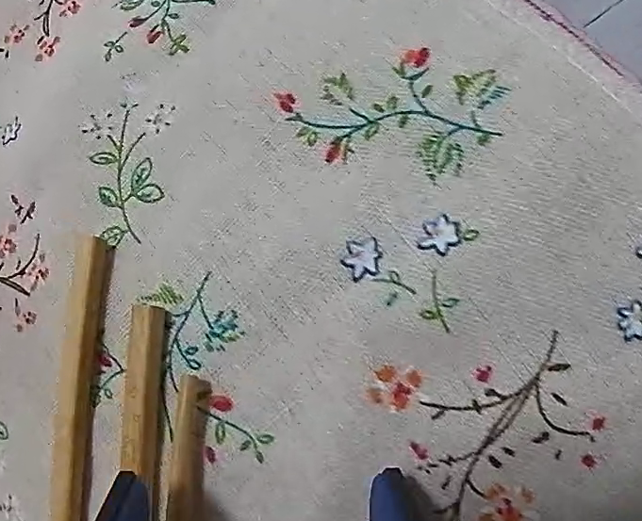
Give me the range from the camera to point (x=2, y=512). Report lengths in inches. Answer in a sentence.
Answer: The camera is separated from point (x=2, y=512) by 5.6 inches.
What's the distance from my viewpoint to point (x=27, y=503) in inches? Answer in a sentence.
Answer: Measured from the camera, point (x=27, y=503) is 5.5 inches away.
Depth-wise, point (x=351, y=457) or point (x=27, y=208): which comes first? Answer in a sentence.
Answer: Comparing point (x=351, y=457) and point (x=27, y=208), the smaller distance from the camera belongs to point (x=351, y=457).
